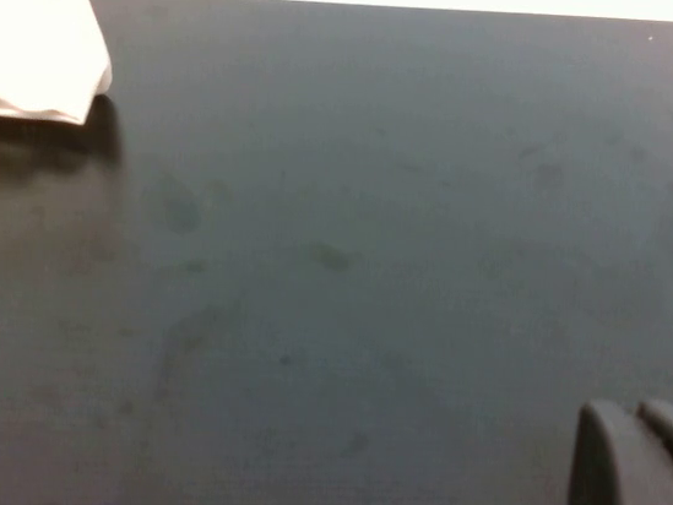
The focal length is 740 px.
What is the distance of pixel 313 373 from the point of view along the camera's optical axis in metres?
0.312

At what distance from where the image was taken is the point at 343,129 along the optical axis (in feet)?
1.478

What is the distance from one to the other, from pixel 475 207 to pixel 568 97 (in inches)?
5.79

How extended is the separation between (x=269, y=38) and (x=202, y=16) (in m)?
0.057

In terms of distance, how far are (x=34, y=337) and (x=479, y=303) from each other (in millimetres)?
198

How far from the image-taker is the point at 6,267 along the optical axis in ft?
1.130

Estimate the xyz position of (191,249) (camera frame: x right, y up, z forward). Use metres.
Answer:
(-0.070, 0.001, 0.362)

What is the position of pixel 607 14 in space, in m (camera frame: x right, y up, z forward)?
(0.218, 0.192, 0.606)

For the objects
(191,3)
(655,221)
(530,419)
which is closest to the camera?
(530,419)

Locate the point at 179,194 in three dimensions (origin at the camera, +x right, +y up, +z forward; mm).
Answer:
(-83, 31, 393)

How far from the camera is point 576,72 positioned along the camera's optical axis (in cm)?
52.4

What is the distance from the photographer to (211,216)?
0.381m

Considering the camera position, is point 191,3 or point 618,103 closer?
point 618,103

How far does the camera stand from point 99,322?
12.76 inches

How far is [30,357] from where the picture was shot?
0.308m

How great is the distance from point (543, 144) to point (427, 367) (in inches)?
7.77

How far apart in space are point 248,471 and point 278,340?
0.064m

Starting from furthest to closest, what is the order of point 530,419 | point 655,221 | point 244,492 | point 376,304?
point 655,221 > point 376,304 > point 530,419 > point 244,492

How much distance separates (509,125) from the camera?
466 millimetres

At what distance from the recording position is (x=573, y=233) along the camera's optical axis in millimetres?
392

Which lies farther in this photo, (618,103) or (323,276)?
(618,103)

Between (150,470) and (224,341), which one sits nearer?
(150,470)

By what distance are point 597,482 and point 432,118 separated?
0.391 meters
